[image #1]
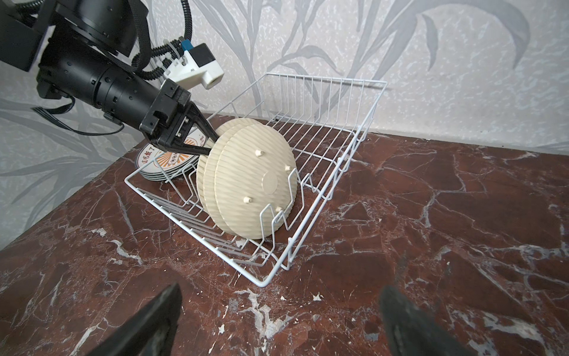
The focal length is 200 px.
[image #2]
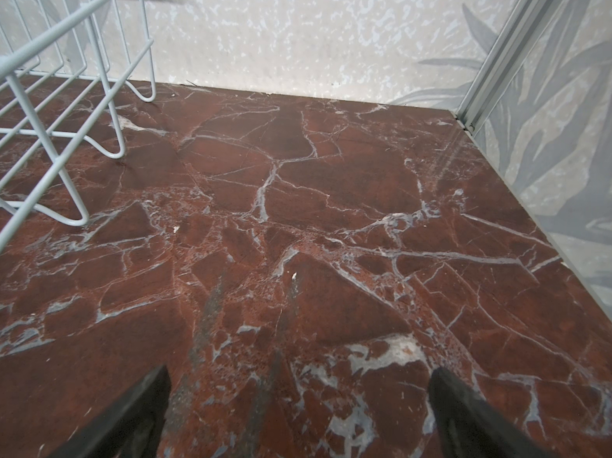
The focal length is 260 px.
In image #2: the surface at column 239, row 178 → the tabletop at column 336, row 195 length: 3.8 inches
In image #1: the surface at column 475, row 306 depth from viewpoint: 10.1 inches
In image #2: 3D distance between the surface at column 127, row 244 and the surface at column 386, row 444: 8.3 inches
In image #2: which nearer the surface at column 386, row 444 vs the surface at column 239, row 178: the surface at column 386, row 444
